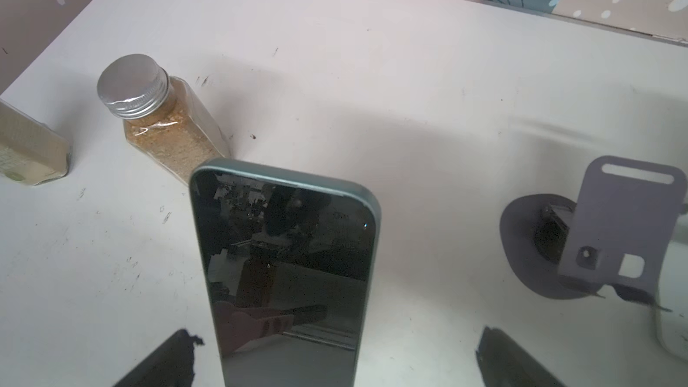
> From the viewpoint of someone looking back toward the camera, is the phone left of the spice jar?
yes
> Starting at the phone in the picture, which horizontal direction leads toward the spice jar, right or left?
left
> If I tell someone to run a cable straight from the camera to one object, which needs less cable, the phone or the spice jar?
the phone
